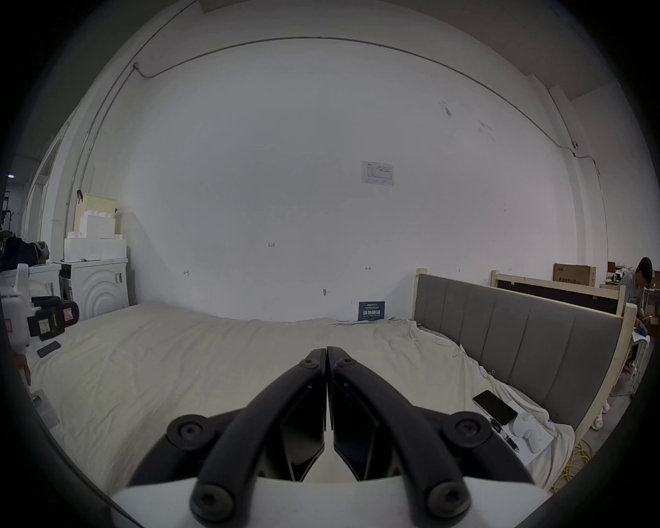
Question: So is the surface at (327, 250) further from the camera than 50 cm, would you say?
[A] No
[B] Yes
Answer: B

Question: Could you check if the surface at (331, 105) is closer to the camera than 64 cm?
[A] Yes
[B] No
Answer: B

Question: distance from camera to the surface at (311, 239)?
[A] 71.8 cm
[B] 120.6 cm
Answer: B

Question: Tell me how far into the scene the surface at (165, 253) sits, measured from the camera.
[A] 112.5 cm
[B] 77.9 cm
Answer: A

